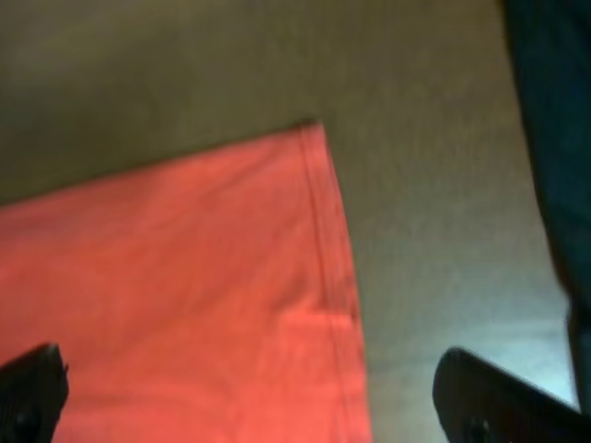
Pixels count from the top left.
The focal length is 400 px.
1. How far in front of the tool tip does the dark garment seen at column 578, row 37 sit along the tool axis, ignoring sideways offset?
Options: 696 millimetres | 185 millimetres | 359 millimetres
185 millimetres
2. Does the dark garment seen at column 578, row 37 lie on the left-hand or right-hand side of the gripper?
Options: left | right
right
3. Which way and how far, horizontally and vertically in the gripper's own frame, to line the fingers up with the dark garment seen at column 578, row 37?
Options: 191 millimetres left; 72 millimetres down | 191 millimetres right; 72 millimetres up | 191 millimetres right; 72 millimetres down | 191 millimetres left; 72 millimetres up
191 millimetres right; 72 millimetres up
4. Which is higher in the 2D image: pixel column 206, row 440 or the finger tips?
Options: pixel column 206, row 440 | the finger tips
the finger tips
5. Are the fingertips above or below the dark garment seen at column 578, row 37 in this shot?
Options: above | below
below
